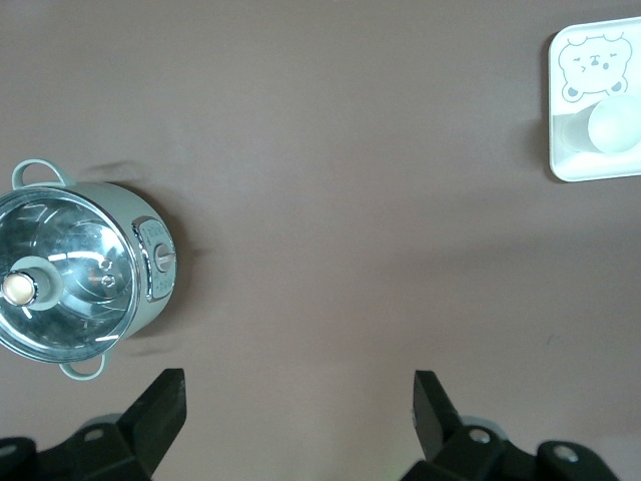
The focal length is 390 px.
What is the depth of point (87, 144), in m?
0.615
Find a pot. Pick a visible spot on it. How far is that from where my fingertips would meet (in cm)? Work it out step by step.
Where the fingertips would meet: pixel (299, 391), depth: about 16.4 cm
Pot: pixel (87, 251), depth: about 57.3 cm
Forward = object depth - fingertip depth = 57.3 - 16.4 = 40.9 cm
Right of the fingertips: about -34.1 cm
Down from the fingertips: about -5.3 cm
Distance = sqrt(forward^2 + right^2 + down^2) = sqrt(40.9^2 + (-34.1)^2 + (-5.3)^2) = 53.5 cm
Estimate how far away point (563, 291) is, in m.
0.621
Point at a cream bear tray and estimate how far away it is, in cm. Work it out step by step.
Position in the image: (595, 57)
Edge pixels: (594, 23), (594, 178)
Size in pixels = 178 - 23 = 155 px
Physical size: about 22.1 cm
Distance = focal length * physical size / size in pixels = 390 * 22.1 / 155 = 55.6 cm
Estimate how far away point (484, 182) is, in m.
0.599
